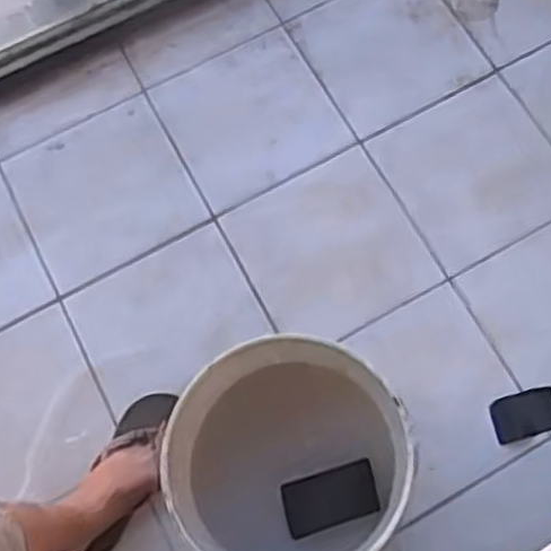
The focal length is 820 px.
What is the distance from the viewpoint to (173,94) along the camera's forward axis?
1.601m

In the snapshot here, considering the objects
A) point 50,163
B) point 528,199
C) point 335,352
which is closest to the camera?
point 335,352

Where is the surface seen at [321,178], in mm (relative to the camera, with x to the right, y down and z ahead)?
(85, -179, 1497)

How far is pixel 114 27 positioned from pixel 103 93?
149mm

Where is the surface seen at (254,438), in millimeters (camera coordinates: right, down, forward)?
(-28, 223, 1146)

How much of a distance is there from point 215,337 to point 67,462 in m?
0.314

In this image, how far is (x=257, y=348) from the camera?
1088 millimetres

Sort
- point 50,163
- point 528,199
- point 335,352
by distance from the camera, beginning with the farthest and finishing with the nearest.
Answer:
point 50,163
point 528,199
point 335,352

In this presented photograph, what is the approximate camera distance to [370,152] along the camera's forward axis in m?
1.497

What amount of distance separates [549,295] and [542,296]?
0.012 meters

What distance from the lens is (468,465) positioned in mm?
1334

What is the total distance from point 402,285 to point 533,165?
1.094ft

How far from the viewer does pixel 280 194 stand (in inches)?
58.95

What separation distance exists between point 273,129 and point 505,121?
1.435ft

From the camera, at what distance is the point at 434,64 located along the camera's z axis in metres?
1.550

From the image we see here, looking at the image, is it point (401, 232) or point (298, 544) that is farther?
point (401, 232)

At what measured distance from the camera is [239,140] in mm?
1539

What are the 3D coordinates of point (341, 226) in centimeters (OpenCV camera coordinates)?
(11.9, -8.9, 146.0)

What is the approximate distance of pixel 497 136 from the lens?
4.888 feet

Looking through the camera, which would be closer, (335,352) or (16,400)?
(335,352)

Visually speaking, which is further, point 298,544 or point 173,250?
point 173,250

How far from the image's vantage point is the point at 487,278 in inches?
55.46

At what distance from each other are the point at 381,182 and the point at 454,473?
51.6cm
